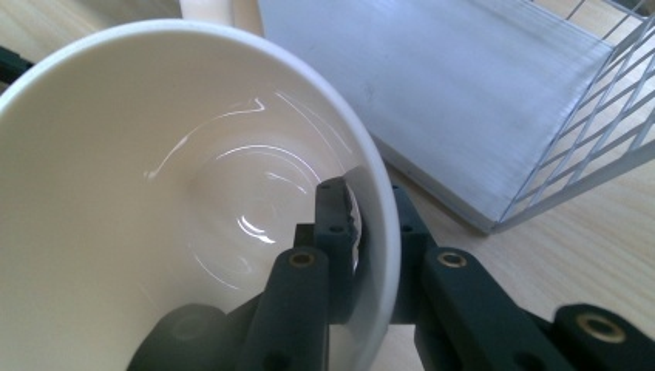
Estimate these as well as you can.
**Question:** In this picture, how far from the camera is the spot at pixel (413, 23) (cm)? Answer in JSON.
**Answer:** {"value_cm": 21.4}

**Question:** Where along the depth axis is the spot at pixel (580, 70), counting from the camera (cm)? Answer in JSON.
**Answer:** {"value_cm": 20.4}

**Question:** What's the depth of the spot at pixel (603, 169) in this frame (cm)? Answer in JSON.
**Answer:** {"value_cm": 10.4}

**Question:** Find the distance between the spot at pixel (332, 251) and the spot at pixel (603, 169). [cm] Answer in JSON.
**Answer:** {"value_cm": 9.1}

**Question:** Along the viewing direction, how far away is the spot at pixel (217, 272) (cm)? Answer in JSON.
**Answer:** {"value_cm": 15.5}

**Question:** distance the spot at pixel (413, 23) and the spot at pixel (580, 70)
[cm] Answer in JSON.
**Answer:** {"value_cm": 10.6}

